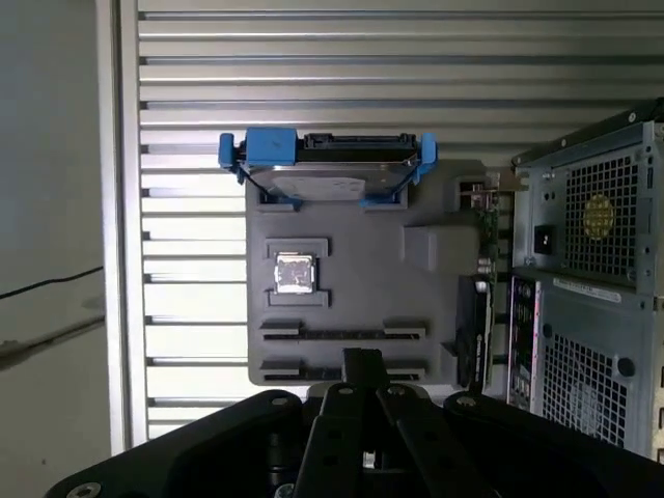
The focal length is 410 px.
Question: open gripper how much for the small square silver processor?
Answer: About 35 mm

